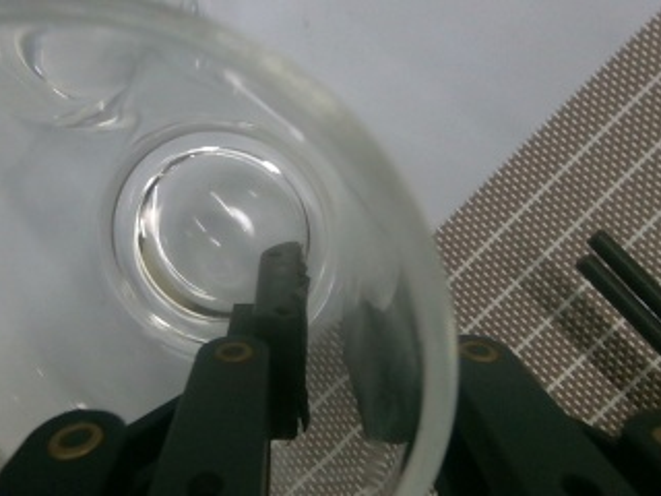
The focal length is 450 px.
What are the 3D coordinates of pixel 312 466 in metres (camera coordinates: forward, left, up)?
(0.127, 0.005, -0.062)

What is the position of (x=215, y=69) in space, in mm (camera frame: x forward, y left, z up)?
(126, 33, 51)

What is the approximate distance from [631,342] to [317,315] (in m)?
0.084

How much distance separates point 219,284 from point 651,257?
4.55 inches

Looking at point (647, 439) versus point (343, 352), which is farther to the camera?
point (343, 352)

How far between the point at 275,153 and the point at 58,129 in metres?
0.075

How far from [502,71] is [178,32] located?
0.095 metres

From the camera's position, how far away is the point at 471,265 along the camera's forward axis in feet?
0.425

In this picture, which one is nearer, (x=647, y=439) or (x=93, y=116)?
(x=647, y=439)

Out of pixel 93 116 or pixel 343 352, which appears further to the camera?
pixel 93 116

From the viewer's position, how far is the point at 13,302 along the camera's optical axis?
13.7 centimetres

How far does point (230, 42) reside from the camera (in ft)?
0.415

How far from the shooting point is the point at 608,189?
129mm

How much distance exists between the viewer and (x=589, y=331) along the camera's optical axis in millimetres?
126

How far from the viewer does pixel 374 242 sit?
0.114m

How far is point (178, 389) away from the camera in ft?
0.429

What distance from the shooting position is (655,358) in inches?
4.93
